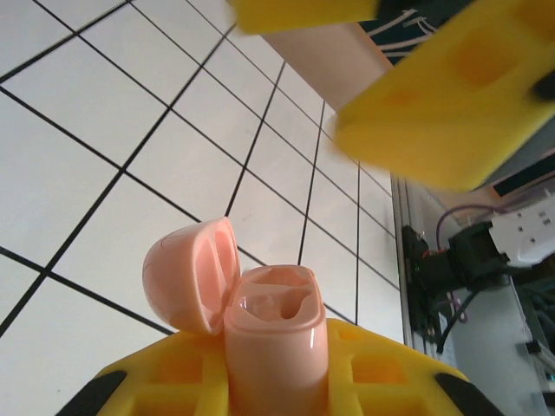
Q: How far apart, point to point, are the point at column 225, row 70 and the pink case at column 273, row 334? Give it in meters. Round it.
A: 0.44 meters
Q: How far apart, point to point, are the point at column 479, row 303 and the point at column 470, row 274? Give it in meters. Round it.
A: 0.30 meters
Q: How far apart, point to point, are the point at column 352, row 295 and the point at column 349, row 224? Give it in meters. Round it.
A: 0.11 meters
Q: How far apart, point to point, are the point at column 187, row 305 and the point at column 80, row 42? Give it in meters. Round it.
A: 0.33 meters
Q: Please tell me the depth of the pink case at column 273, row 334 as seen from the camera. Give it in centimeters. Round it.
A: 6 centimeters
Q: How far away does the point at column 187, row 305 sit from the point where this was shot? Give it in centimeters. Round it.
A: 7 centimeters
